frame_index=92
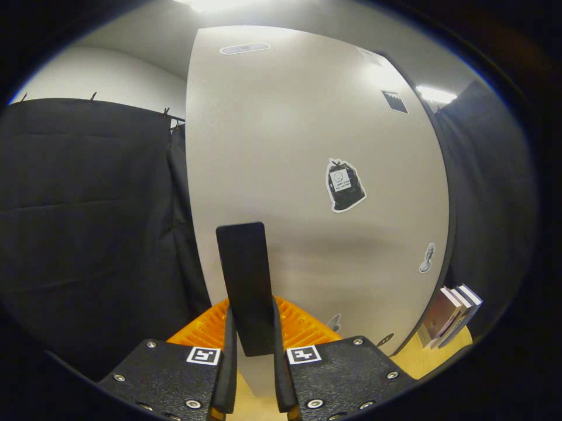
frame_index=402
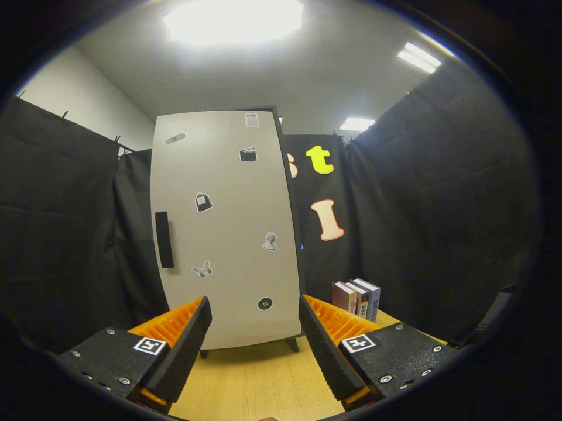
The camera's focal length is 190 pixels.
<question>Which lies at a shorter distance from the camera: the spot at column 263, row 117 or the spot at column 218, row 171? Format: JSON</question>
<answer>{"estimate": "spot at column 218, row 171"}</answer>
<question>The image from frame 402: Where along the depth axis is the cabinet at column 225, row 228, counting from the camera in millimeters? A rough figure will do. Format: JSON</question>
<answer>{"estimate_mm": 338}</answer>
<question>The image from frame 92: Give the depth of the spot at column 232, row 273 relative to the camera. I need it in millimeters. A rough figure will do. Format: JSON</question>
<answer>{"estimate_mm": 122}</answer>
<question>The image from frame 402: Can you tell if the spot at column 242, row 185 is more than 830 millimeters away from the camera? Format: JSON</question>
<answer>{"estimate": false}</answer>
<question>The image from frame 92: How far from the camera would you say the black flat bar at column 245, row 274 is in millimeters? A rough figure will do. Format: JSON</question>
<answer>{"estimate_mm": 124}</answer>
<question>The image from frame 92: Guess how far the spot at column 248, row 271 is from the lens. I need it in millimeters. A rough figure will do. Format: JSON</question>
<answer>{"estimate_mm": 124}</answer>
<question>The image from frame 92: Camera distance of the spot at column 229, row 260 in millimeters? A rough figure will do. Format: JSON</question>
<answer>{"estimate_mm": 122}</answer>
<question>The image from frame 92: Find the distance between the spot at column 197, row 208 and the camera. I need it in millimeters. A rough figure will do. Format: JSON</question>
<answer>{"estimate_mm": 179}</answer>
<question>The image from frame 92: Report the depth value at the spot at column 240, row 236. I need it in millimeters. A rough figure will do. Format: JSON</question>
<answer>{"estimate_mm": 123}</answer>
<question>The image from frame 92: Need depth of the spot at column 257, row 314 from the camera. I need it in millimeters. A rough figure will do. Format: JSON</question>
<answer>{"estimate_mm": 123}</answer>
